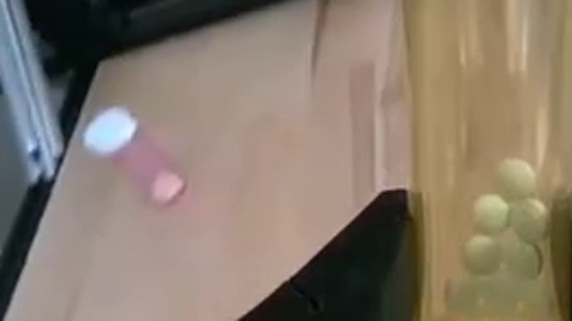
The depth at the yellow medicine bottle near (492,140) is 9 cm.
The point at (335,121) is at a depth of 42 cm.
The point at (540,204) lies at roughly 9 cm from the camera.
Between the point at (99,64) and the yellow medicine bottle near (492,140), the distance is 51 cm.
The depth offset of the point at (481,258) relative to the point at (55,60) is -48 cm.
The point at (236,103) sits 47 cm from the camera.
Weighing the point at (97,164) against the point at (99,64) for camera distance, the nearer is the point at (97,164).
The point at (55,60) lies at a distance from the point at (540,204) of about 53 cm.
